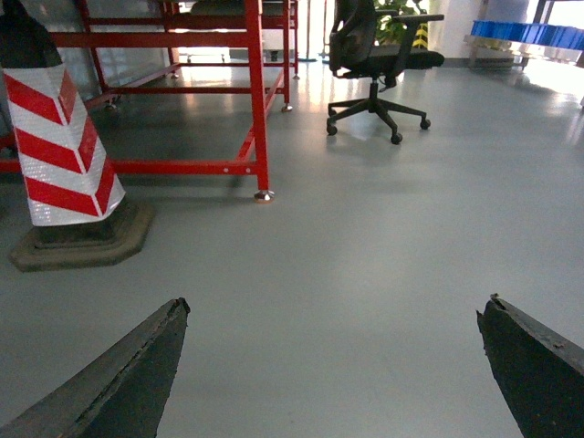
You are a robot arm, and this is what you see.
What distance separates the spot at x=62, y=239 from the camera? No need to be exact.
Close to 1078 millimeters.
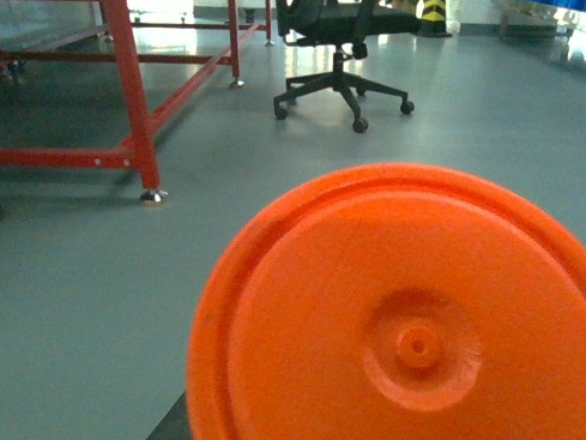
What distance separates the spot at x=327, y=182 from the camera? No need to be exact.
Close to 70 millimeters.
